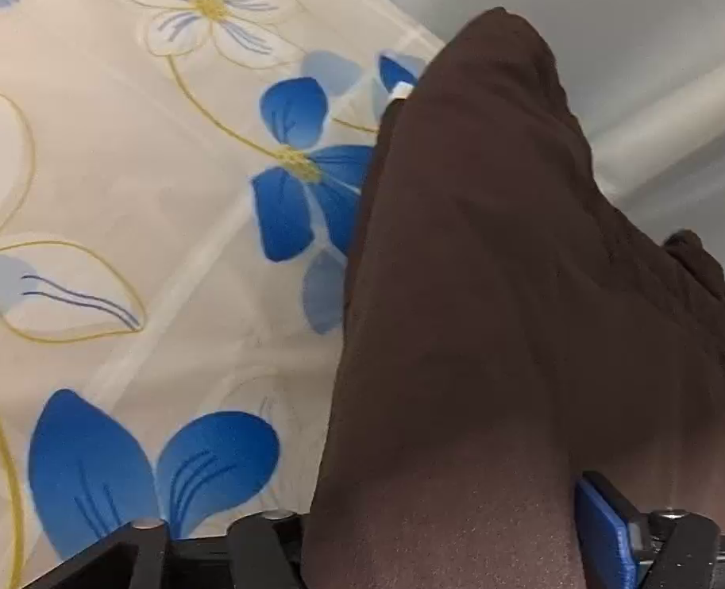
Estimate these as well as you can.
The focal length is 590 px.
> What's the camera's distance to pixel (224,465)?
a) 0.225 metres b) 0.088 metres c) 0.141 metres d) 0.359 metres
c) 0.141 metres
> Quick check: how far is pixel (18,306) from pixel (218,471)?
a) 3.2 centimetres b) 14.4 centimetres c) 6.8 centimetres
c) 6.8 centimetres
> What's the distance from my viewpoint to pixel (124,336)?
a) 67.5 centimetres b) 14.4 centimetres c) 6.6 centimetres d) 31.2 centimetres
b) 14.4 centimetres
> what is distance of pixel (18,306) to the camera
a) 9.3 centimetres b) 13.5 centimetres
b) 13.5 centimetres
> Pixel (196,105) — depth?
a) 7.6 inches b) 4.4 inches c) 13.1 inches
a) 7.6 inches
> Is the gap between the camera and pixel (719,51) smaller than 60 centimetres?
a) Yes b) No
a) Yes
